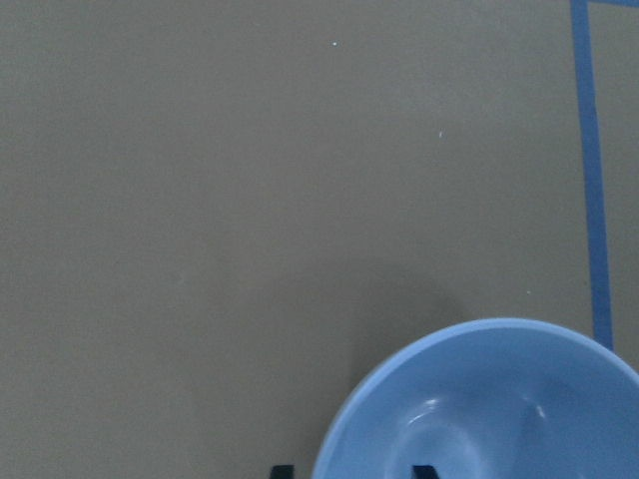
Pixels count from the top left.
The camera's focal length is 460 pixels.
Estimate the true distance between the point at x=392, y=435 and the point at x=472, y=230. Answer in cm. Roughly 10.0 centimetres.
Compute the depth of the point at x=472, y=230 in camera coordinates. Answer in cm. Roughly 22.0 centimetres.
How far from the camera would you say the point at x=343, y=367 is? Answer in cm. Roughly 20.3 centimetres.
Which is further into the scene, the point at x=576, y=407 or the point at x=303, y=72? The point at x=303, y=72.
